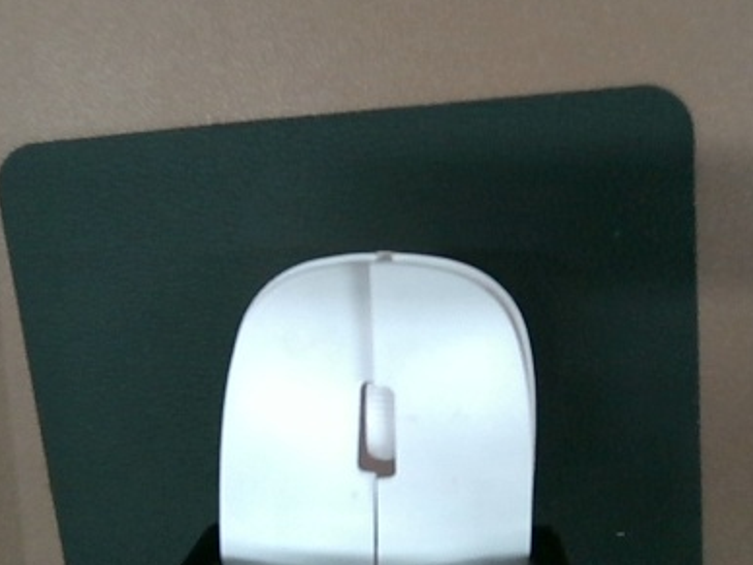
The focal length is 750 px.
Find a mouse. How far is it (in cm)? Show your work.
Pixel: (375, 447)
Endpoints: (220, 506), (530, 506)
Span in the image = 530 - 220 = 310 px
Real span ≈ 5.9 cm
Depth = focal length × real span / span in the image = 750 × 5.9 / 310 = 14.3 cm
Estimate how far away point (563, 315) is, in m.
0.18
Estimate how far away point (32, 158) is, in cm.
17.6
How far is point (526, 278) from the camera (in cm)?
17.7
